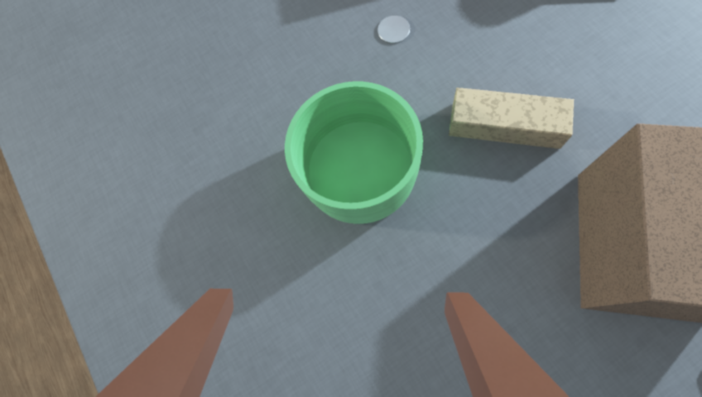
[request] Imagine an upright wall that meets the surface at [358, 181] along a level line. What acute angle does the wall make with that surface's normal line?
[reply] Around 0°.
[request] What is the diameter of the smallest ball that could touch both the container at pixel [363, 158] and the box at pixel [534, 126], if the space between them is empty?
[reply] Around 0.026 meters.
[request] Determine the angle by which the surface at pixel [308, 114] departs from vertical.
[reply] Around 1°.
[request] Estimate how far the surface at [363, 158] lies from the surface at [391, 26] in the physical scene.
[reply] Around 0.111 meters.
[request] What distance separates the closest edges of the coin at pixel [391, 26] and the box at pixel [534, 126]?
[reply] Around 0.065 meters.
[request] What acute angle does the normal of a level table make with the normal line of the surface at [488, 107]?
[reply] Around 0°.
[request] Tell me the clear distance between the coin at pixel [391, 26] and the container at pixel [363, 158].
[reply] Around 0.065 meters.
